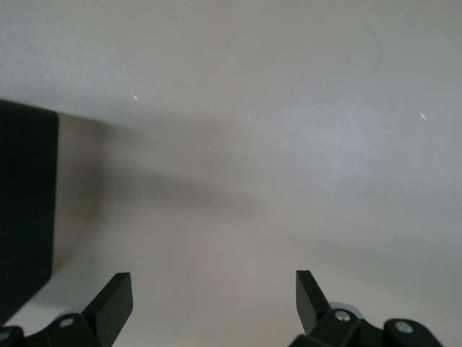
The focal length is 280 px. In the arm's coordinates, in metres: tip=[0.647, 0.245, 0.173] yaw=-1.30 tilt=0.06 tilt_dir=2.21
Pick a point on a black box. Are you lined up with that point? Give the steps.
Black box: pixel (25, 202)
Spot straight below the gripper: (230, 204)
Error right in the image ≈ -0.205 m
Error up in the image ≈ 0.016 m
Image right, in the arm's axes = (cos(yaw), sin(yaw)) = (cos(-1.30), sin(-1.30)) = (0.267, -0.964)
Image up, in the arm's axes = (-sin(yaw), cos(yaw)) = (0.964, 0.267)
Move = error right × image right + error up × image up = -0.205 × (0.267, -0.964) + 0.016 × (0.964, 0.267) = (-0.039, 0.202) m
Goal = tip + move = (0.647, 0.245) + (-0.039, 0.202) = (0.608, 0.447) m
Length of the move = √((-0.039)² + 0.202²) = 0.206 m
Lined up (within 0.02 m)? 0.206 ≥ 0.02, so no
